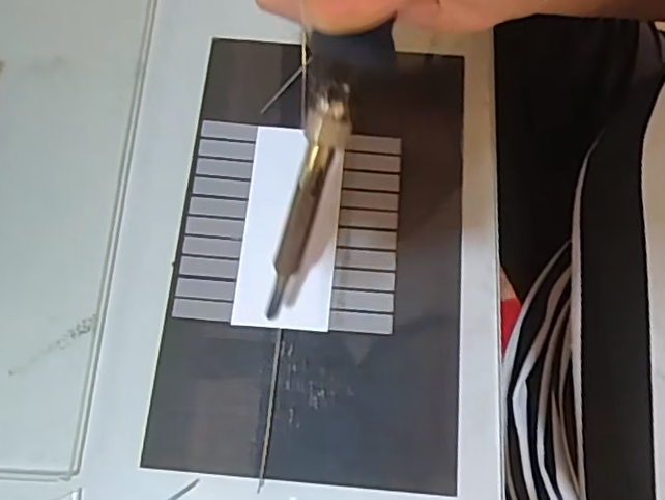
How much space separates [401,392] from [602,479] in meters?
0.216

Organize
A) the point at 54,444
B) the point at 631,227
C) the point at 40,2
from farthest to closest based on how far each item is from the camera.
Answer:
the point at 631,227 → the point at 40,2 → the point at 54,444

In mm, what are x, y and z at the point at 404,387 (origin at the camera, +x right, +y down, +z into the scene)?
(25, 48, 223)

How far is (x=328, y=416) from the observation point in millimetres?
222

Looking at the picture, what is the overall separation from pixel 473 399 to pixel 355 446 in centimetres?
4.6

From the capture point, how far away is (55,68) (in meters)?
0.262

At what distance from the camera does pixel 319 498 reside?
214 mm

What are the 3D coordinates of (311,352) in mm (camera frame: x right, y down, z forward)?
(-8, 36, 227)

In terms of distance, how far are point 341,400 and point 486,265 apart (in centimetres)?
7.4

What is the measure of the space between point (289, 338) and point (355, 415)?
0.035 m

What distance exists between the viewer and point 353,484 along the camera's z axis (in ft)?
0.709

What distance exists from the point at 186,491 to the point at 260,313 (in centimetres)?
6.4

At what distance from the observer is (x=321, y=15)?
0.161 metres

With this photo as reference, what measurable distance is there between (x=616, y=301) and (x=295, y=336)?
256 mm

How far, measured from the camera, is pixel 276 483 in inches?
8.50

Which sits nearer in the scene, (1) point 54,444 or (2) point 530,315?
(1) point 54,444

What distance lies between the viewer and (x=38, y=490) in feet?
0.699

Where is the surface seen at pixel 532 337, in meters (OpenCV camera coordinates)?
(0.122, 0.053, 0.387)

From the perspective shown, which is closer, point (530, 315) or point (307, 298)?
point (307, 298)

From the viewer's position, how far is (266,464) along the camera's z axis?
218 millimetres

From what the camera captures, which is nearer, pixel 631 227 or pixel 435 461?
pixel 435 461

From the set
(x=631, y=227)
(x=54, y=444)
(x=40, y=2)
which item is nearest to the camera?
(x=54, y=444)

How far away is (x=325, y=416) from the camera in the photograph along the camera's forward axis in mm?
222
